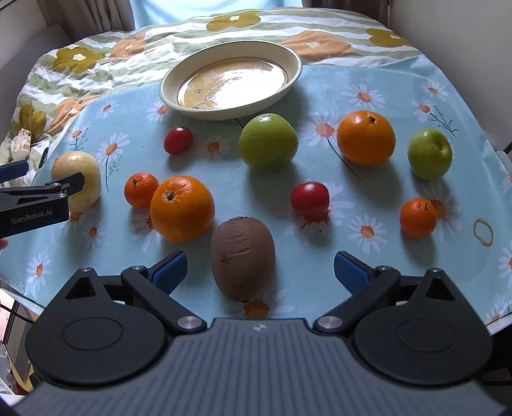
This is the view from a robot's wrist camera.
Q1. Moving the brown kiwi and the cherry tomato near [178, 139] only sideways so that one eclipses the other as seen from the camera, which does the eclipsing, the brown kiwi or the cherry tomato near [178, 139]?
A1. the brown kiwi

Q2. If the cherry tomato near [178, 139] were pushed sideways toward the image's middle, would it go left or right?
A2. right

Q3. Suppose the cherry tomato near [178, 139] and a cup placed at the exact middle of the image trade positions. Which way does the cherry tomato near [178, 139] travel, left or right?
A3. right

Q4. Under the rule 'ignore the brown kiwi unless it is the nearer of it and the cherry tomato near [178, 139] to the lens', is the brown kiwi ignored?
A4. no

